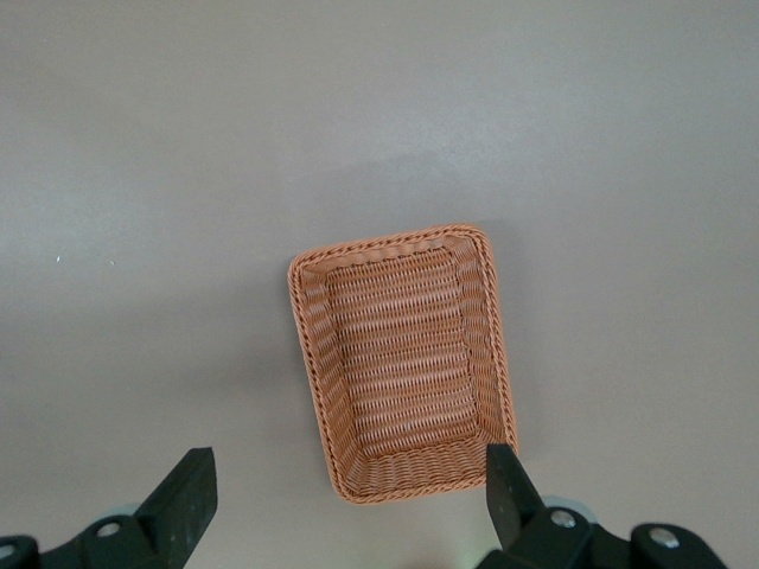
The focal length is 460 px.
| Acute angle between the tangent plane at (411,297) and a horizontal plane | 0 degrees |
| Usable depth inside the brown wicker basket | 59 mm |
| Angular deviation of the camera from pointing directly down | 10 degrees |
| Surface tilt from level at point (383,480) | 64 degrees |
